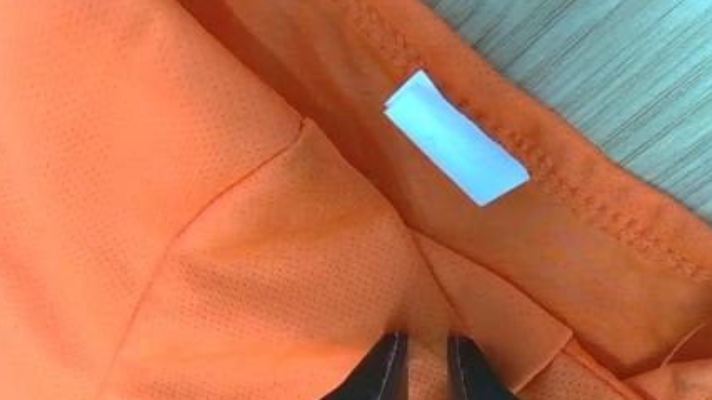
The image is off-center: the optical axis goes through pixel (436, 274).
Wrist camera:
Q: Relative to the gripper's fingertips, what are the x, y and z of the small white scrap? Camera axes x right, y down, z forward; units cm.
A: 0.6, -4.5, -1.8
